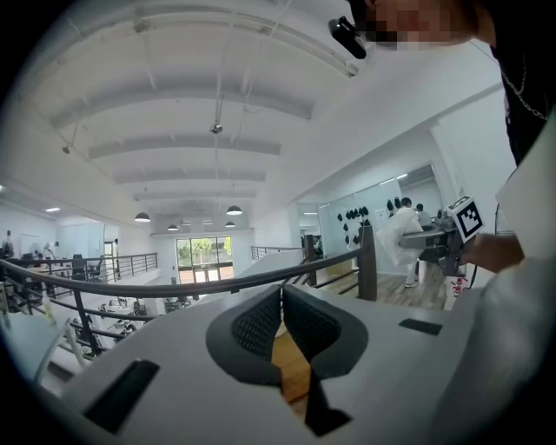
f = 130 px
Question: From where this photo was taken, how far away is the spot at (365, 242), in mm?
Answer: 1519mm.

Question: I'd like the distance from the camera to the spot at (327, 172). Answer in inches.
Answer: 81.5in.

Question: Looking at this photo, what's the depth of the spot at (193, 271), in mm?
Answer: 6581mm.

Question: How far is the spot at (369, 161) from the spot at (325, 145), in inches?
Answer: 31.6in.

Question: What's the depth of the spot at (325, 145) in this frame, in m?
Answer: 2.053m.

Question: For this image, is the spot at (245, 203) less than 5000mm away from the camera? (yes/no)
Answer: No.

